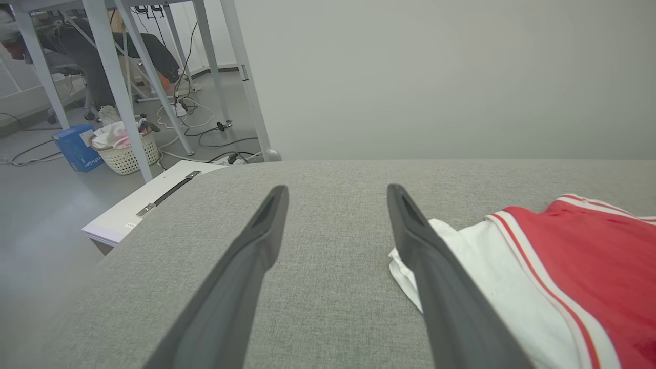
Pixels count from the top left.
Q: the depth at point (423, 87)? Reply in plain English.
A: The distance from the camera to point (423, 87) is 487mm.
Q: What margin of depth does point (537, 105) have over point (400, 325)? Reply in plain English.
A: How much farther point (537, 105) is than point (400, 325) from the camera: 298mm.
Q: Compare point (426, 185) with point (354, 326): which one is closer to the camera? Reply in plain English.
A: In this photo, of point (426, 185) and point (354, 326), the one closer to the camera is point (354, 326).
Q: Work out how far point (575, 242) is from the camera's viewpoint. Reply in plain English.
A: In this image, the depth of point (575, 242) is roughly 187mm.
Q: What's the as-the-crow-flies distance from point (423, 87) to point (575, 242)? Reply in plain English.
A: From point (423, 87) to point (575, 242) it is 376mm.
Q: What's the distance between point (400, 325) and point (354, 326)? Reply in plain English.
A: The 3D distance between point (400, 325) and point (354, 326) comes to 30mm.
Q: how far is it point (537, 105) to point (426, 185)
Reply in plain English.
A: As the crow flies, point (537, 105) to point (426, 185) is 365mm.
